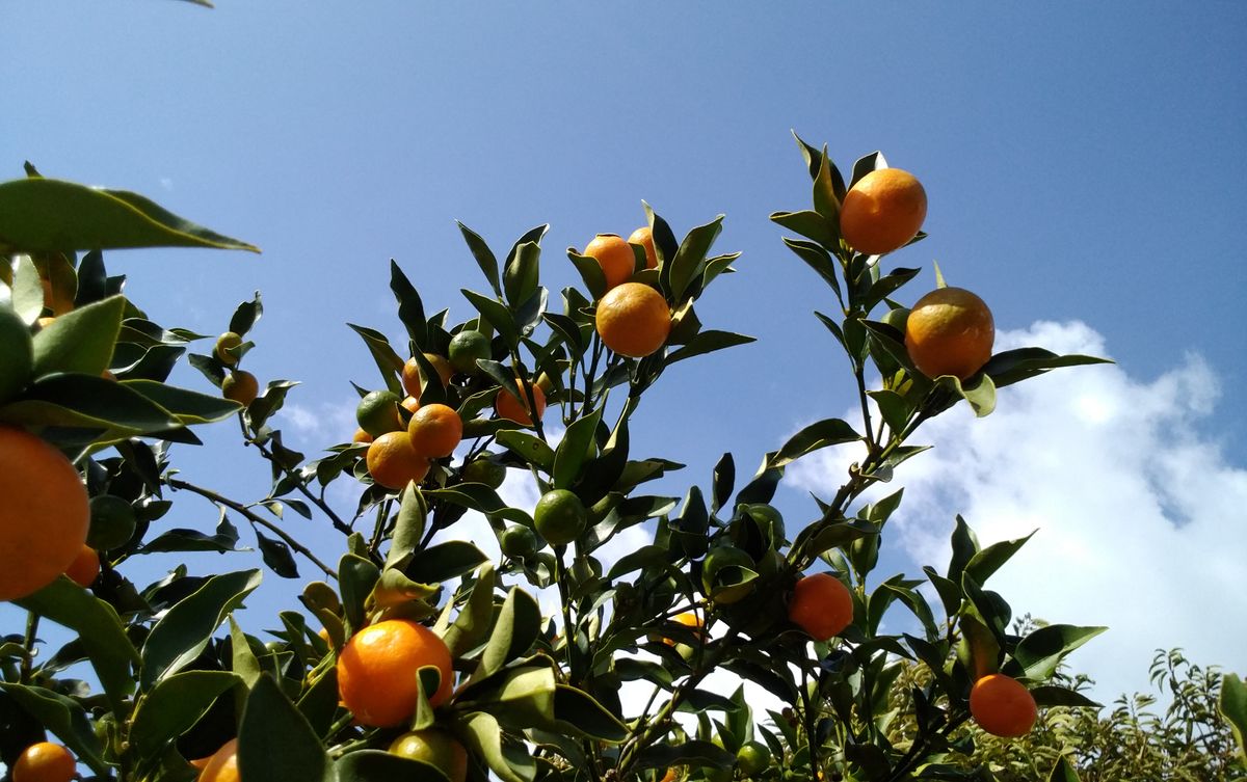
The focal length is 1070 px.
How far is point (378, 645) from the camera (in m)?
0.336
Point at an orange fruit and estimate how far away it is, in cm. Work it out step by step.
Pixel: (391, 671)
Endpoints: (344, 702), (441, 638)
Apparent size = √((441 - 344)² + (702 - 638)²) = 116 px
Real size ≈ 3.6 cm
Depth = focal length × real size / apparent size = 1070 × 3.6 / 116 = 33.2 cm
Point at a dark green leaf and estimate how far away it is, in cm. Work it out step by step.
Pixel: (192, 624)
Endpoints: (139, 679), (258, 570)
Apparent size = √((258 - 139)² + (679 - 570)²) = 161 px
Real size ≈ 6.0 cm
Depth = focal length × real size / apparent size = 1070 × 6.0 / 161 = 39.9 cm
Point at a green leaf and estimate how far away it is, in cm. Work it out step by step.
Pixel: (89, 632)
Endpoints: (49, 584), (133, 690)
Apparent size = √((133 - 49)² + (690 - 584)²) = 135 px
Real size ≈ 4.4 cm
Depth = focal length × real size / apparent size = 1070 × 4.4 / 135 = 34.9 cm
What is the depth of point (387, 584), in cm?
35.6
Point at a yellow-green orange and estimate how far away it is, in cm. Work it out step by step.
Pixel: (949, 332)
Endpoints: (922, 373), (975, 295)
Apparent size = √((975 - 922)² + (373 - 295)²) = 94 px
Real size ≈ 4.0 cm
Depth = focal length × real size / apparent size = 1070 × 4.0 / 94 = 45.5 cm
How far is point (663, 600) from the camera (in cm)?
58.1
